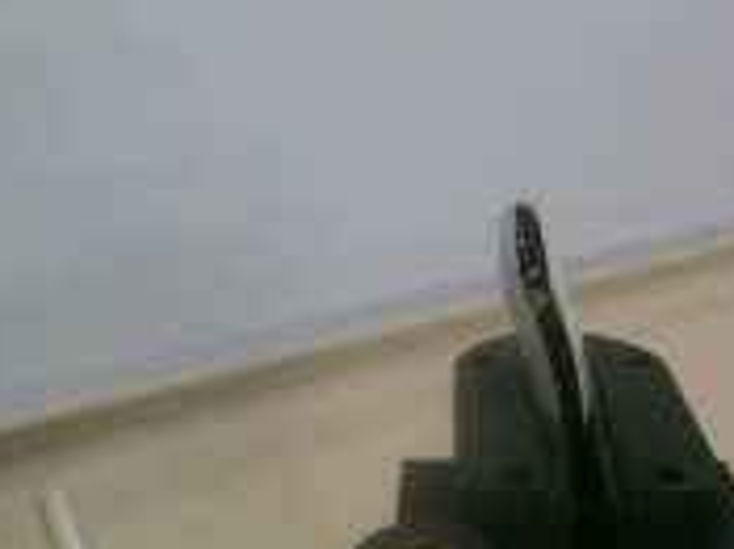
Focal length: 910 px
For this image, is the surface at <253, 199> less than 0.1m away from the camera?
No.
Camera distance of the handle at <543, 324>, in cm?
Approximately 9.2cm.
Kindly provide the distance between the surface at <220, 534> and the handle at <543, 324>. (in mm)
Approximately 98mm.
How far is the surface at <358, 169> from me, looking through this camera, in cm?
Approximately 23.7cm.
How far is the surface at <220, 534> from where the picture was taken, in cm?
Approximately 16.8cm.
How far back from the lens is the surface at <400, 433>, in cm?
Approximately 19.6cm.
